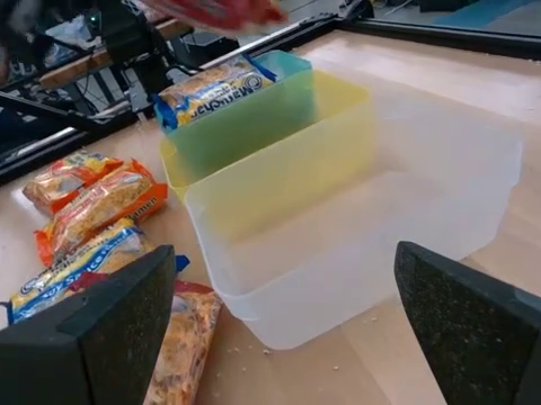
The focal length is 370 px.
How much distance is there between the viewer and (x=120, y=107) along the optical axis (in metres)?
0.720

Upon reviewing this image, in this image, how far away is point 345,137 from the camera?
12.04 inches

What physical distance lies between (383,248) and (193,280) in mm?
161

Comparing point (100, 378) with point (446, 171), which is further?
point (446, 171)

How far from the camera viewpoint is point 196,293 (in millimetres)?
248

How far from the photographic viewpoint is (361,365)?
0.201m

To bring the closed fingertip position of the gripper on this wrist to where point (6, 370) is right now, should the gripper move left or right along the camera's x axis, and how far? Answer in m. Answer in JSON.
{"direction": "left", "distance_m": 0.035}

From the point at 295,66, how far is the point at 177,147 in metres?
0.171

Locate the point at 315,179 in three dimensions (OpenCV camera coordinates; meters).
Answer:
(0.038, -0.020, 0.317)

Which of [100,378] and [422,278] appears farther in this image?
[422,278]

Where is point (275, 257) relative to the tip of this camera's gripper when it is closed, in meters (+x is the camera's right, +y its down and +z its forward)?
(-0.001, 0.024, 0.175)

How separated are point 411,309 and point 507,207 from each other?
0.657 feet

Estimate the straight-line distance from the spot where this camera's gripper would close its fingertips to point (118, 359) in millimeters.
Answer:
55

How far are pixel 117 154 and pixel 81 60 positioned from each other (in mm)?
1588

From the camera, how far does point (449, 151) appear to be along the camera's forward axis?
0.261m

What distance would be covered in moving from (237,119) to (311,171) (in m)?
0.121

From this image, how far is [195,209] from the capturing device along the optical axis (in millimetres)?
263

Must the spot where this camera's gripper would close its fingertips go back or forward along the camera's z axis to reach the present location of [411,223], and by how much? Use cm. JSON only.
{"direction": "forward", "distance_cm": 8.1}

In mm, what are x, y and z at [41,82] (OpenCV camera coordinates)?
(-1191, -623, 1824)

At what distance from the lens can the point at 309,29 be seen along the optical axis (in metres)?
0.726

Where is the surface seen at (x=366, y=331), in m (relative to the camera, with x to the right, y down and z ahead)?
(0.056, 0.075, 0.215)

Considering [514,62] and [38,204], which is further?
[38,204]

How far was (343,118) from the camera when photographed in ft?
0.967

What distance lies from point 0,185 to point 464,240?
2.407ft

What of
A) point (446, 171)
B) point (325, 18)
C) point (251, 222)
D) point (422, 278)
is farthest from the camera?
point (325, 18)

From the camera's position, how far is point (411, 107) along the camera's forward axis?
0.278 meters

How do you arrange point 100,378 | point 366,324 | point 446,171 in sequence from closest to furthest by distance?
1. point 100,378
2. point 366,324
3. point 446,171
